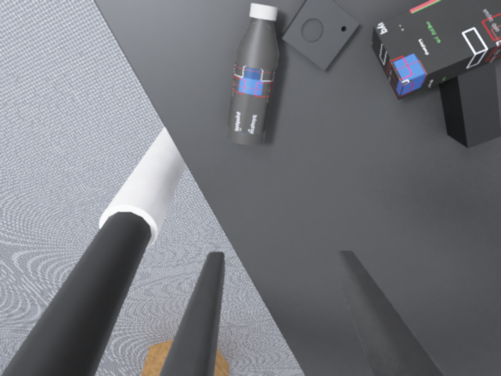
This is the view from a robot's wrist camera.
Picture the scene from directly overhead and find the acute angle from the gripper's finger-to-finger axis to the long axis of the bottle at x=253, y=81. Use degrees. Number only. 81
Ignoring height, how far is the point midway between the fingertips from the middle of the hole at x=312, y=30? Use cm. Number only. 8.1
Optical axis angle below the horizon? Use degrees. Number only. 61
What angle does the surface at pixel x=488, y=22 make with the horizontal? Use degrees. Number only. 43
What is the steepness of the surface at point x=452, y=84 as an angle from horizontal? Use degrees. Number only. 90
